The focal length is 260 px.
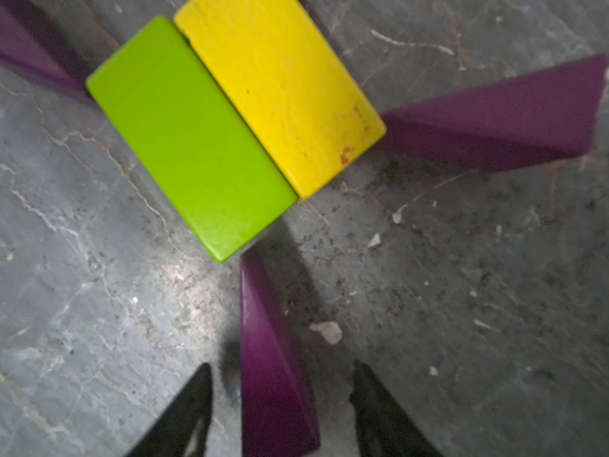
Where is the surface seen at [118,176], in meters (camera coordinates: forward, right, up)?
(0.094, -0.072, 0.019)

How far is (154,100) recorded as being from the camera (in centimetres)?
6.7

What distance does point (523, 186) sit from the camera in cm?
10.6

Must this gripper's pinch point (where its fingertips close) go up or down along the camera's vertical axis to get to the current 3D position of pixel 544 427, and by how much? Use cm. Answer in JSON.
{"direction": "down", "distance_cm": 2.5}

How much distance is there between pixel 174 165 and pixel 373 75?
0.079 meters

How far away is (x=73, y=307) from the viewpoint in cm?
9.5

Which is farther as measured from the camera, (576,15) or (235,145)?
(576,15)

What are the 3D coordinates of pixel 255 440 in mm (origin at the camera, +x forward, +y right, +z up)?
(73, -15, -57)

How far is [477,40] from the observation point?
0.102 meters

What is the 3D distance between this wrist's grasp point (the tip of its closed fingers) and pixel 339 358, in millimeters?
21

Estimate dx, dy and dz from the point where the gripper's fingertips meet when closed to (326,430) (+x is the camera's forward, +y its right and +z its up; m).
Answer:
(0.010, 0.014, -0.026)

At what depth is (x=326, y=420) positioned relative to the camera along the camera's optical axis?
10.4 cm

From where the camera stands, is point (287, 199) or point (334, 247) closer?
point (287, 199)

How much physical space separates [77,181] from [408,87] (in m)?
0.132

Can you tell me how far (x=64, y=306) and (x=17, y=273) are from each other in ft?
0.073

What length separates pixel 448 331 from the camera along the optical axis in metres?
0.106

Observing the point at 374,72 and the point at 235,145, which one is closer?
the point at 235,145

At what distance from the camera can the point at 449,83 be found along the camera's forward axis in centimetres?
10.2

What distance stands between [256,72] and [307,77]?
14 millimetres

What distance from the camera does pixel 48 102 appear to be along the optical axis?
0.300 ft

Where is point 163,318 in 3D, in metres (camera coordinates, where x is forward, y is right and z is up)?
(0.098, -0.056, -0.033)

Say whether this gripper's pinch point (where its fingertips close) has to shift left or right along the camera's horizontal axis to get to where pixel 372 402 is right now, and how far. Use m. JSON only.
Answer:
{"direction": "right", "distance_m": 0.025}

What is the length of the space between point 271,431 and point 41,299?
0.332ft

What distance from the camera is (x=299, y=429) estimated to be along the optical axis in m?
0.074

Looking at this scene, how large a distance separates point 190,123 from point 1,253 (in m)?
0.098
